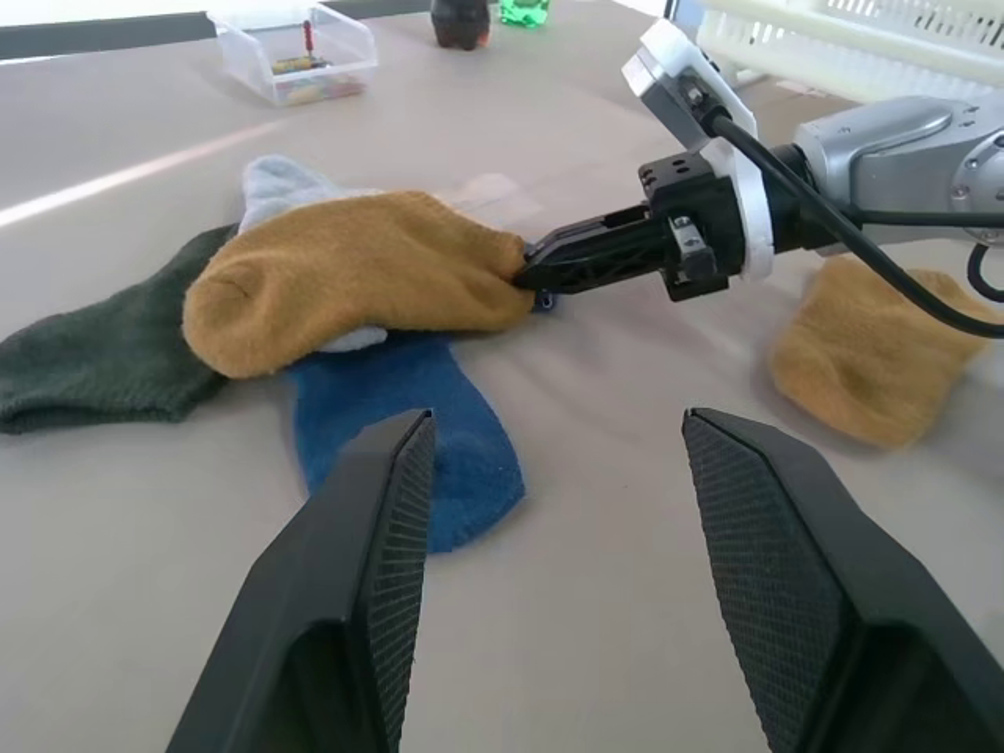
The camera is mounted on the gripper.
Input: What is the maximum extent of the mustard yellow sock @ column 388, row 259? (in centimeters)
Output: close to 15.6 centimeters
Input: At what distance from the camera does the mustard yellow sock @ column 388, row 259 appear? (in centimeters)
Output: It's roughly 26.2 centimeters from the lens.
